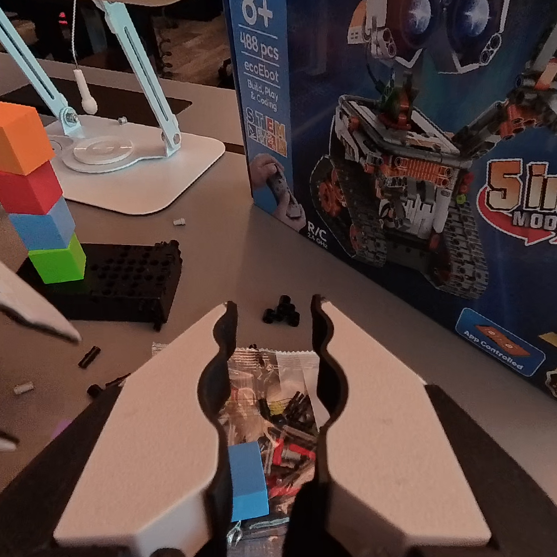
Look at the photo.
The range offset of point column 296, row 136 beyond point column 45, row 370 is 6 cm.
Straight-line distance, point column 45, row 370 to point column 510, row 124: 28 cm.
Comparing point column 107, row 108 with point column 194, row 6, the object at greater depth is point column 194, row 6.
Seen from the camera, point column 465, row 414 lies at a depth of 8 cm.
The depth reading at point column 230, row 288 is 31 cm.
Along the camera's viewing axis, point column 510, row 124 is 19 cm out.
